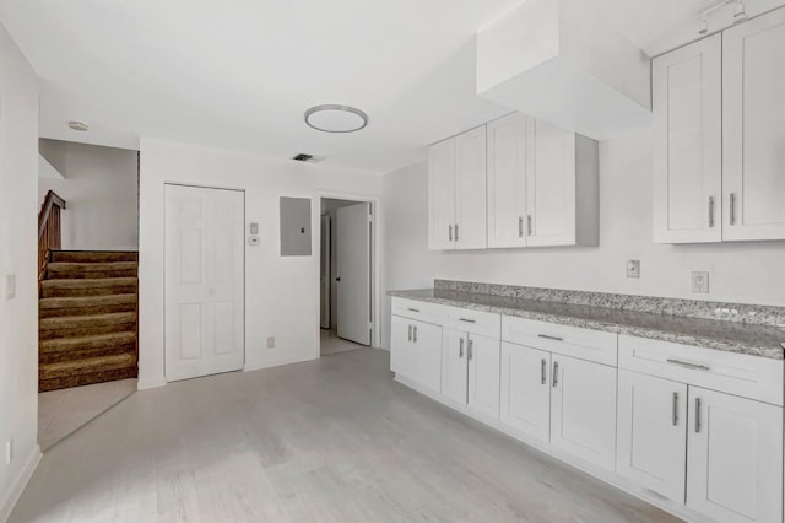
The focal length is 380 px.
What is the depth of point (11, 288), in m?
1.914
